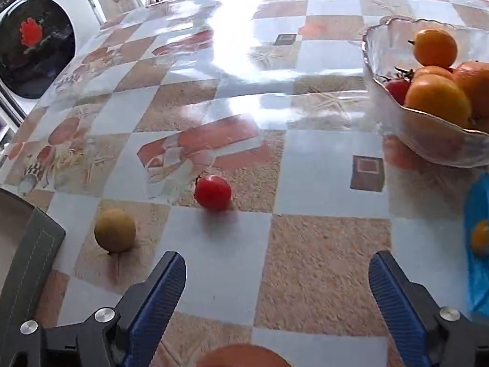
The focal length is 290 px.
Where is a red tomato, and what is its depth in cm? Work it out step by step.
Pixel: (213, 192)
Endpoints: (194, 191), (232, 195)
Span in the image = √((232 - 194)² + (195 - 191)²) = 38 px
Physical span ≈ 2.2 cm
Depth = focal length · physical span / span in the image = 290 · 2.2 / 38 = 16.8 cm
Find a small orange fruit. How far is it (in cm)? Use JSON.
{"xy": [480, 238], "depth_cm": 12.1}
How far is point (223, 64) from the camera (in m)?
0.260
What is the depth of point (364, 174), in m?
0.170
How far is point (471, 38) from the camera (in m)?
0.168
